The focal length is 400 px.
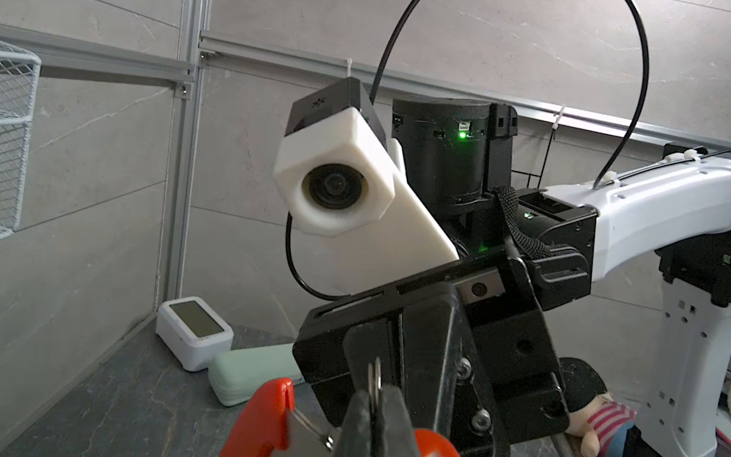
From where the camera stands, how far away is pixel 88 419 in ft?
1.76

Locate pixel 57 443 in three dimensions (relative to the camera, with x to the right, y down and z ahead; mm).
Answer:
(-355, 228, 498)

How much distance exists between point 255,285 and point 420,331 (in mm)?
714

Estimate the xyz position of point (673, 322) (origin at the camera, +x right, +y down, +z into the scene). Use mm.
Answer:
(322, 90, 418)

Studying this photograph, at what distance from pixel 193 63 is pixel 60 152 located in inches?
10.88

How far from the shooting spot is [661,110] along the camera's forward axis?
26.46 inches

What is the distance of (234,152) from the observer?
747mm

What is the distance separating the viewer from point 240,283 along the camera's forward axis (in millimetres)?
817

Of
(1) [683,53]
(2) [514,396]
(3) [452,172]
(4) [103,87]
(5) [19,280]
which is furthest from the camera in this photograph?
(1) [683,53]

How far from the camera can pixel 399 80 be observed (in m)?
0.67

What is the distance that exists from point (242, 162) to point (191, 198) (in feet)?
0.41

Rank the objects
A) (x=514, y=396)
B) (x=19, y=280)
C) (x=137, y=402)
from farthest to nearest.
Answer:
(x=137, y=402) → (x=19, y=280) → (x=514, y=396)

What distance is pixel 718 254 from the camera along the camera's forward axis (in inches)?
14.21

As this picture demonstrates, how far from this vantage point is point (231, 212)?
30.70 inches

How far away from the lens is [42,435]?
1.648ft

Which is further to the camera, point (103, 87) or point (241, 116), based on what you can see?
point (241, 116)

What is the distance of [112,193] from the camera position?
0.60 metres

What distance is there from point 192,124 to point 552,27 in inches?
25.85

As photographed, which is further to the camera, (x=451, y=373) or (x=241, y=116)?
(x=241, y=116)

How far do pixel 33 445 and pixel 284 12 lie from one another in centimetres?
65.4

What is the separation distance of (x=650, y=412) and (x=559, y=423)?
0.41 metres

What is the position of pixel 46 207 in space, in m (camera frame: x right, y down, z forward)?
(-0.380, -0.025, 0.488)

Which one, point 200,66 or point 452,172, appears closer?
point 452,172
